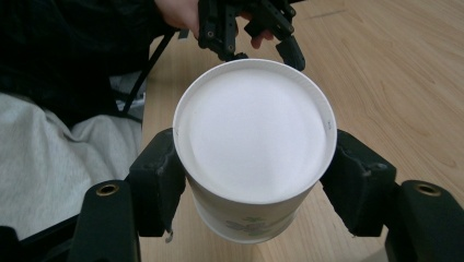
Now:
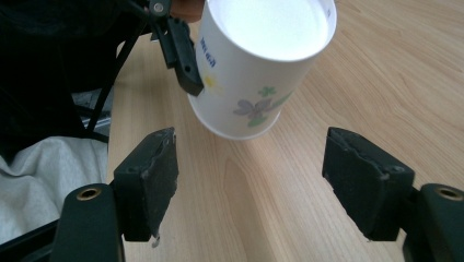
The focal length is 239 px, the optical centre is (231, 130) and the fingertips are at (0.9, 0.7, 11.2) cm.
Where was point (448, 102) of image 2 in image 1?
[414, 108]
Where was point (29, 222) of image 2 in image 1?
[91, 172]
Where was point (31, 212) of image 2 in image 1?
[91, 166]
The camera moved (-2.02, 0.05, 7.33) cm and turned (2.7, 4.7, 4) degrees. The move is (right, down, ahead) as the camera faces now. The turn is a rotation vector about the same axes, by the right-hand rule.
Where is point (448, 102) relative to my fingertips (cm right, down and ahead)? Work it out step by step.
In image 1: (414, 108)
Lens distortion: small
Without the rotation = (414, 108) rotated by (-2.7, -4.7, -4) degrees = (383, 109)
Disparity in x = 383 - 448 = -65 px
Pixels from centre = 383 - 231 = 152 px
Depth = (focal length * move right - pixels from centre * move ahead) / disparity = (239 * (-2.02) - 152 * 7.33) / (-65) = (-482.78 - 1114.16) / (-65) = -1596.94 / (-65) = 24.6 cm
Right of the camera ≈ 22.6 cm
Down from the camera ≈ -3.0 cm
From the fingertips = (right, down, depth) - fingertips = (22.6, -3.0, 24.6) - (0.9, 0.7, 11.2) = (21.7, -3.7, 13.4) cm
Between the fingers? no
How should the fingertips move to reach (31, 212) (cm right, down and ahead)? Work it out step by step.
In image 1: (91, 166)
Lens distortion: small
Without the rotation = (91, 166) rotated by (-2.7, -4.7, -4) degrees = (65, 191)
Disparity in x = 65 - 31 = 34 px
Pixels from centre = 65 - 231 = -166 px
Depth = (focal length * move right - pixels from centre * move ahead) / disparity = (239 * (-2.02) - (-166) * 7.33) / 34 = (-482.78 - (-1216.78)) / 34 = 734 / 34 = 21.6 cm
Right of the camera ≈ -18.3 cm
Down from the camera ≈ 7.5 cm
From the fingertips = (right, down, depth) - fingertips = (-18.3, 7.5, 21.6) - (0.9, 0.7, 11.2) = (-19.2, 6.8, 10.4) cm
Between the fingers? no
